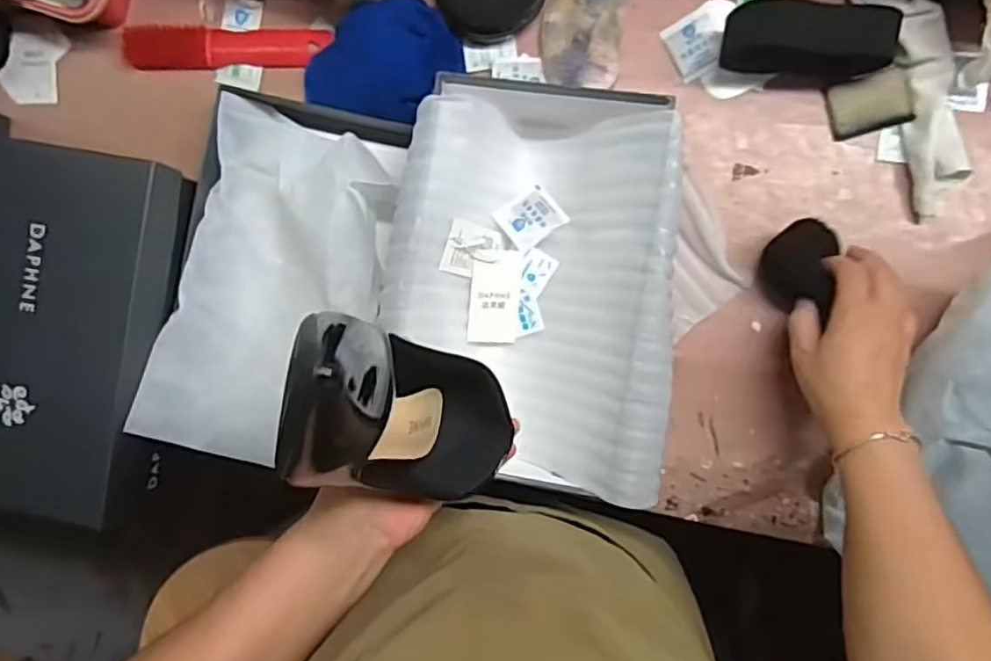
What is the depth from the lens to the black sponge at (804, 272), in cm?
54.5
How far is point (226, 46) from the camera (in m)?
0.594
